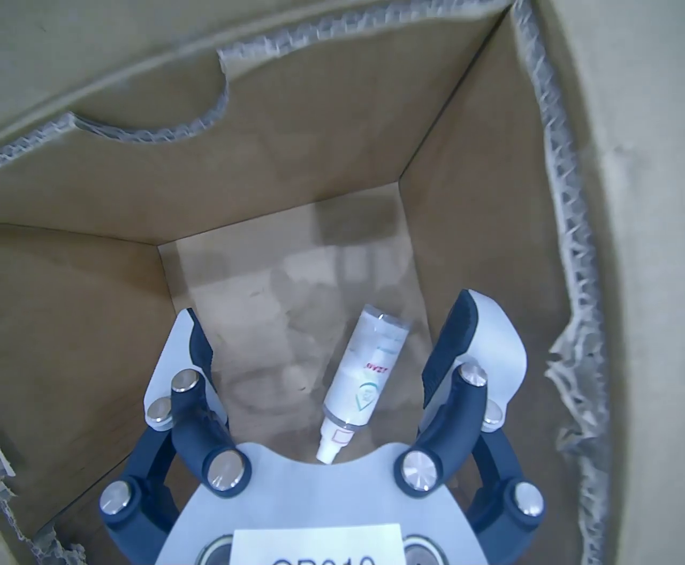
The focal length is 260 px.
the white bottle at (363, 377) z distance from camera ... 0.173 m
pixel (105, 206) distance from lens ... 0.129 m
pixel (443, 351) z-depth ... 0.091 m
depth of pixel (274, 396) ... 0.228 m
